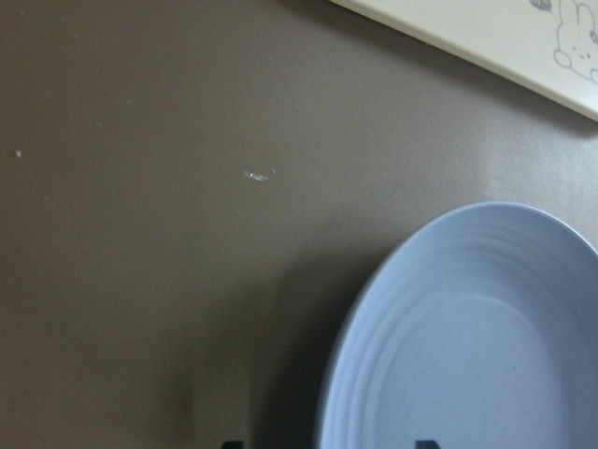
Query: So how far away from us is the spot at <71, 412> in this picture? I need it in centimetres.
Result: 14.8 cm
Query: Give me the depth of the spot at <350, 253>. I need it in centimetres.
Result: 20.7 cm
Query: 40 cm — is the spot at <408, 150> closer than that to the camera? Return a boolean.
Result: True
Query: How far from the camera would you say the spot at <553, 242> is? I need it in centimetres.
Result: 23.9 cm
